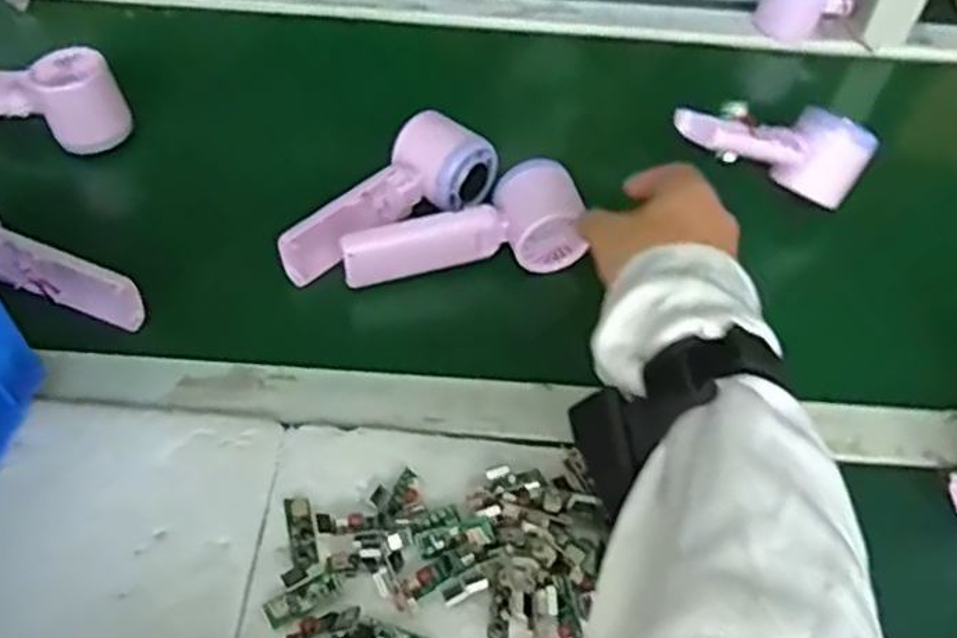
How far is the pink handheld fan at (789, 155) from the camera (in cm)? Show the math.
Edges: (678, 108), (851, 190)
Real size ≈ 13.2 cm
Apparent size = sqrt((851 - 678)^2 + (190 - 108)^2) = 191 px
Focal length ≈ 840 px
Distance from the camera = focal length * real size / apparent size = 840 * 13.2 / 191 = 58.1 cm
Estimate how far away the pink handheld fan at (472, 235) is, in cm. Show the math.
Edges: (343, 236), (580, 218)
Real size ≈ 15.8 cm
Apparent size = sqrt((580 - 343)^2 + (236 - 218)^2) = 238 px
Distance from the camera = focal length * real size / apparent size = 840 * 15.8 / 238 = 55.8 cm
